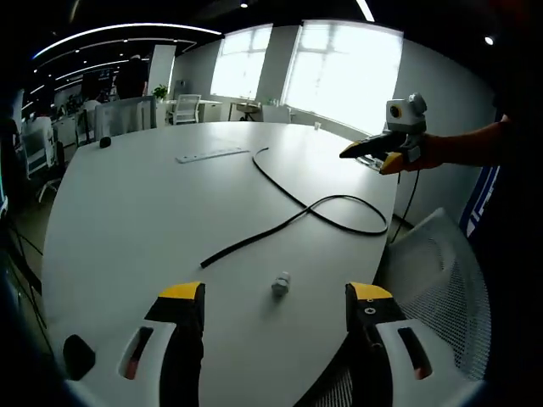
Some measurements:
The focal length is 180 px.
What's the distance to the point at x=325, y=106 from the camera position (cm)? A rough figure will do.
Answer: Around 240 cm.
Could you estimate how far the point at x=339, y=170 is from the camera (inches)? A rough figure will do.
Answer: Around 29 in.
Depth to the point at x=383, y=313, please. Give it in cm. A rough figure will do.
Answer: Around 7 cm.
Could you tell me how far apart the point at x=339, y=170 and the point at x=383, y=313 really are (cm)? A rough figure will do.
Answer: Around 74 cm.
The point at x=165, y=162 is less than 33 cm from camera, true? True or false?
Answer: False.
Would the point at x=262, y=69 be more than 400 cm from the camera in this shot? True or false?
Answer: False.
